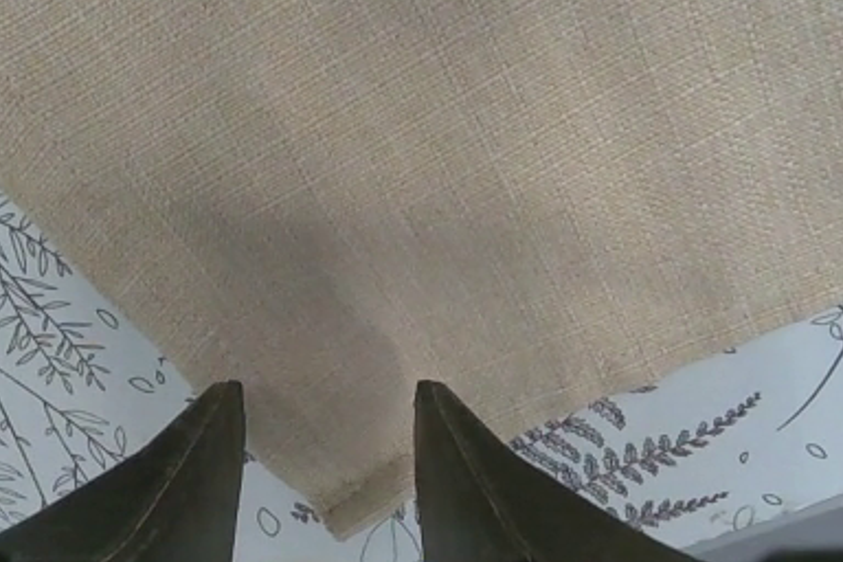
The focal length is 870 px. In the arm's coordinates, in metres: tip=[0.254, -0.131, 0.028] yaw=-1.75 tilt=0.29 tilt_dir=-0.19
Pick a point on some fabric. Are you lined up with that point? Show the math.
Fabric: pixel (506, 75)
Spot straight below the gripper: (327, 335)
Offset right in the picture ≈ 0.028 m
Offset up in the picture ≈ 0.051 m
Picture right, in the arm's axes = (cos(yaw), sin(yaw)) = (cos(-1.75), sin(-1.75)) = (-0.178, -0.984)
Picture up, in the arm's axes = (-sin(yaw), cos(yaw)) = (0.984, -0.178)
Move = offset right · picture right + offset up · picture up = 0.028 · (-0.178, -0.984) + 0.051 · (0.984, -0.178) = (0.045, -0.037) m
Target = tip + move = (0.254, -0.131) + (0.045, -0.037) = (0.299, -0.168) m
Distance to move = √(0.045² + (-0.037)²) = 0.058 m
Lined up (within 0.02 m)? 0.058 ≥ 0.02, so no
